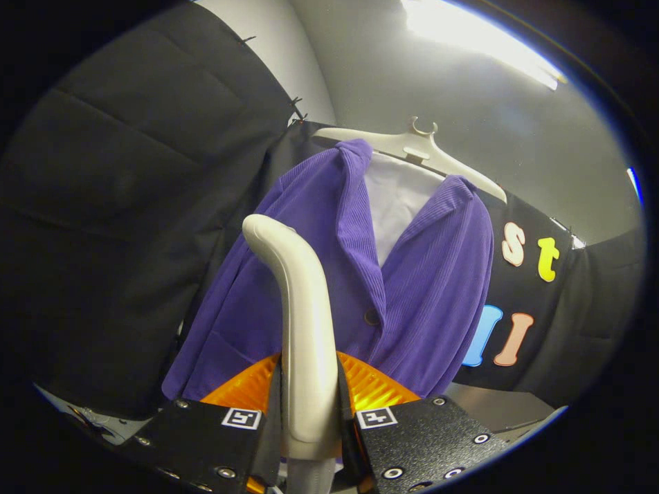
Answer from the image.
Does the garment steamer at pixel 303,324 lie beyond 3 inches of the camera?
yes
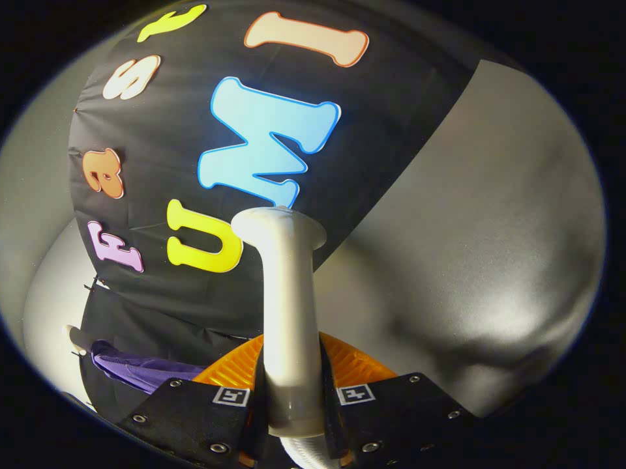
Does pixel 235,174 lie beyond 40 inches of the camera?
no
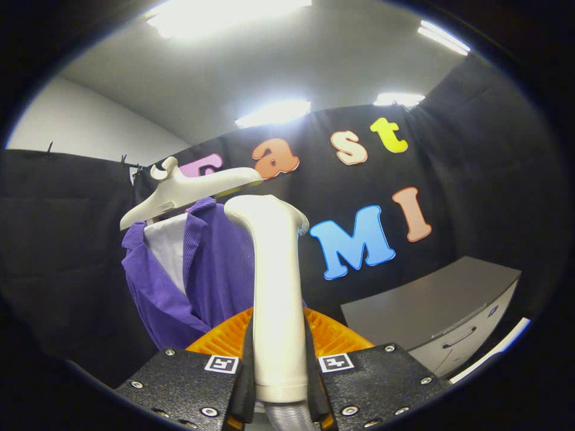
Does the purple garment at pixel 224,275 lie beyond 5 inches of the camera?
yes
